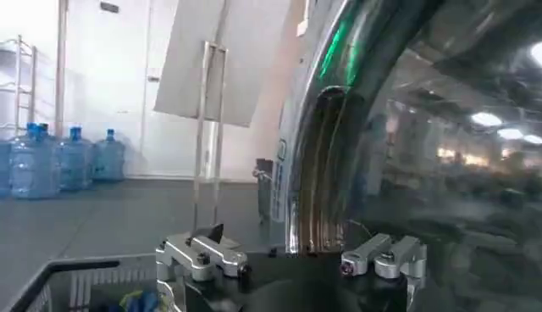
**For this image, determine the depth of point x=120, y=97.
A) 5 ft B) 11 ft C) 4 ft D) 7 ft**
B) 11 ft

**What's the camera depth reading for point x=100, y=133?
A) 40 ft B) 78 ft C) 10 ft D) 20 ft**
C) 10 ft

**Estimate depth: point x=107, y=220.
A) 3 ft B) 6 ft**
B) 6 ft

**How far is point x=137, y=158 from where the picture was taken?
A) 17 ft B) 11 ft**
B) 11 ft

